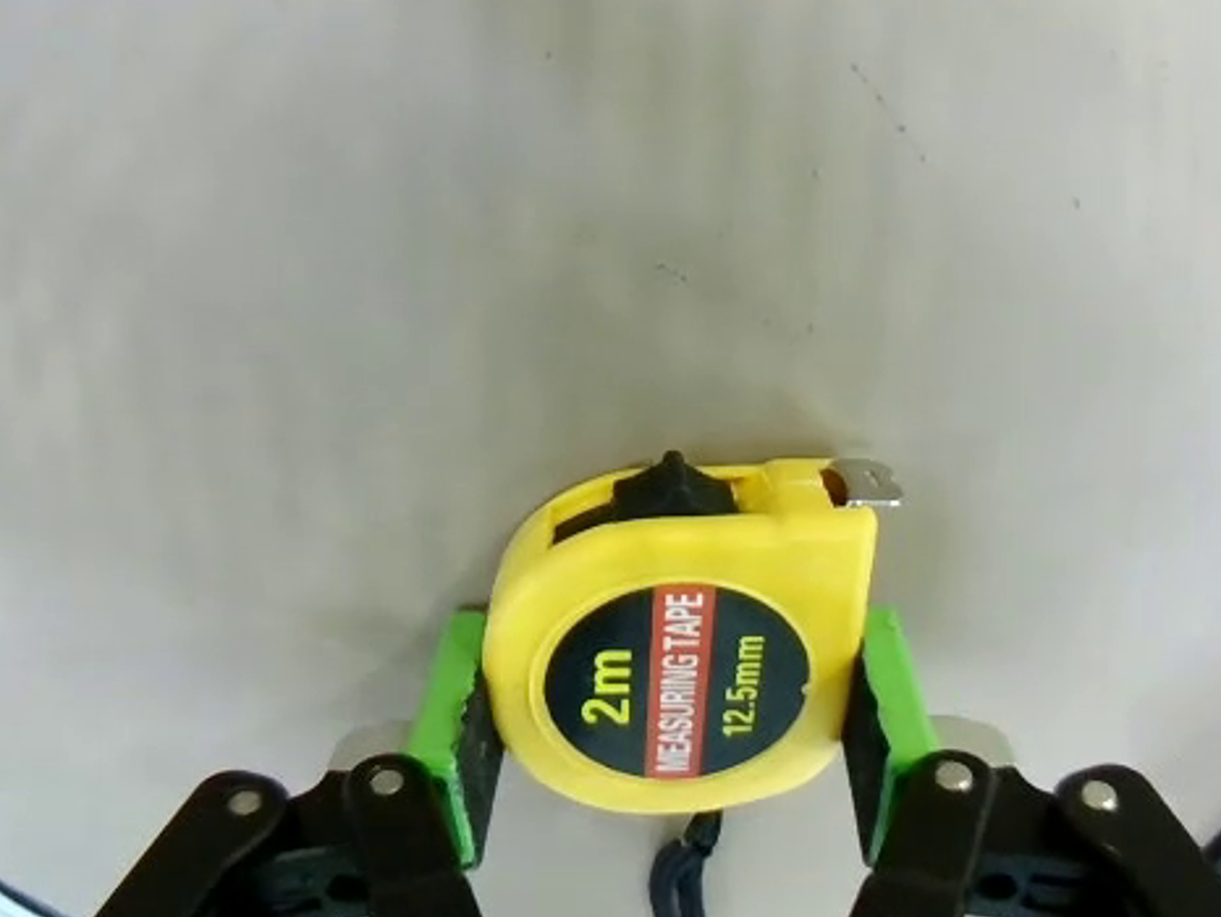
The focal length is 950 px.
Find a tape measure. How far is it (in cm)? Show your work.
Location: (674, 619)
Edges: (486, 628), (860, 639)
Span in pixels = √((860 - 486)² + (639 - 628)²) = 374 px
Actual span ≈ 5.0 cm
Distance = focal length · actual span / span in pixels = 950 · 5.0 / 374 = 12.7 cm
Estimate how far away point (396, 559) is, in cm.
14.8
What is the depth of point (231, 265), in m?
0.127
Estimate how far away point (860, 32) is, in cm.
12.0
